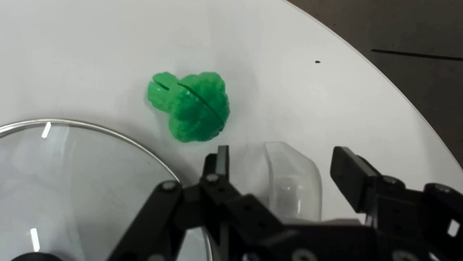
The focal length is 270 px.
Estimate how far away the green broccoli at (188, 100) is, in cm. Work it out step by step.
Physical size ≈ 4.3 cm
Edges: (188, 75), (188, 142)
Apparent size = 142 − 75 = 67 px
Depth = focal length × physical size / apparent size = 270 × 4.3 / 67 = 17.3 cm
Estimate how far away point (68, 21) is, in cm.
21.1
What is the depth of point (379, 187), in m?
0.117
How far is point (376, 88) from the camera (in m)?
0.218
